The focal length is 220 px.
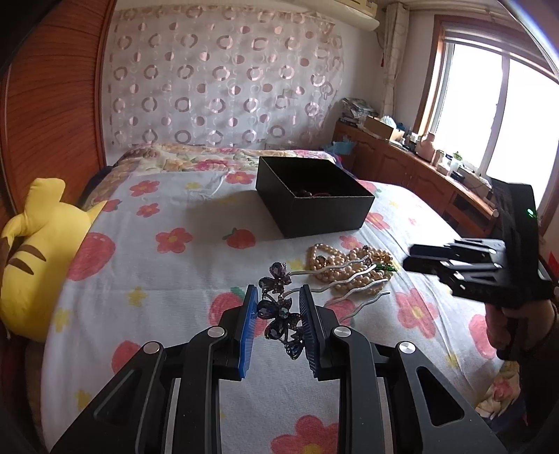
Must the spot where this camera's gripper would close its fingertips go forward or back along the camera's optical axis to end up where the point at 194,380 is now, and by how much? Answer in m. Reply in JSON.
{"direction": "back", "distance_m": 0.079}

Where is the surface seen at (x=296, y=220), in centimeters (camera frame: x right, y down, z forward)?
(1.9, -1.9, 24.4)

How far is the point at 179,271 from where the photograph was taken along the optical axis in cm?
19.2

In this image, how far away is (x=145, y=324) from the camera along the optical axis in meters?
0.142

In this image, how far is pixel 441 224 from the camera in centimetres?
39.2

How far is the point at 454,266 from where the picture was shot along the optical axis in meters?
0.148

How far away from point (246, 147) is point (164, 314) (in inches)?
83.19

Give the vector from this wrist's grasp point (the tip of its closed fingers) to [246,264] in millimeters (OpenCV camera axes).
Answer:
(-33, -7, 85)

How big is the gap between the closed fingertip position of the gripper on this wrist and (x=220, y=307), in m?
0.070

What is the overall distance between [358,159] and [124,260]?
80.83 inches

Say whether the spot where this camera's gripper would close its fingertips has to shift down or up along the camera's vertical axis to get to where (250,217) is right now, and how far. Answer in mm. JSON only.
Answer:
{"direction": "up", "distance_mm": 62}

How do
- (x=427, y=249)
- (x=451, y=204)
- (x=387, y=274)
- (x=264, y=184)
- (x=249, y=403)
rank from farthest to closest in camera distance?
(x=451, y=204)
(x=264, y=184)
(x=387, y=274)
(x=427, y=249)
(x=249, y=403)

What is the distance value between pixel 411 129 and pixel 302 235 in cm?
212.3

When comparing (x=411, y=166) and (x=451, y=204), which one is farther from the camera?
(x=411, y=166)

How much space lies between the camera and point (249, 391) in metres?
0.121

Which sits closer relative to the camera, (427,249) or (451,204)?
(427,249)

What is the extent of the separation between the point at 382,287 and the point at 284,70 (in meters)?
2.118

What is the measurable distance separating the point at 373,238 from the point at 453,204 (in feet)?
4.093

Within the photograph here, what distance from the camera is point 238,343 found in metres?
0.074

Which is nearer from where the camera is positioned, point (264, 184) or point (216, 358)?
point (216, 358)

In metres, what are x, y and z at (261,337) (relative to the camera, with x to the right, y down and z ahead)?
(-0.014, 0.079, 0.157)

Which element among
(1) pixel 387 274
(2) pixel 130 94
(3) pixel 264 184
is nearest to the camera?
(1) pixel 387 274

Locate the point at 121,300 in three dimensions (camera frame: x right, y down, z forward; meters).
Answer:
(-0.144, 0.057, 0.151)

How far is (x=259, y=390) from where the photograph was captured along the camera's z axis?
0.123 m

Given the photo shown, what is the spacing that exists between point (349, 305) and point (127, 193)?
35.3 cm

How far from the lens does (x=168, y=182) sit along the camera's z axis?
12.70 inches

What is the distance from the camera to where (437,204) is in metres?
1.150
